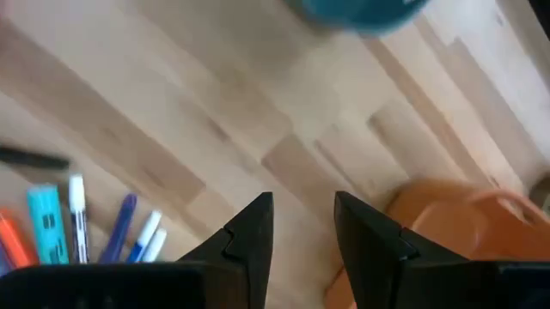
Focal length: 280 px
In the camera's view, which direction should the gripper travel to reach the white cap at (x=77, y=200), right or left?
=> left
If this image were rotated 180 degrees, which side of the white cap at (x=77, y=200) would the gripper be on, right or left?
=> left
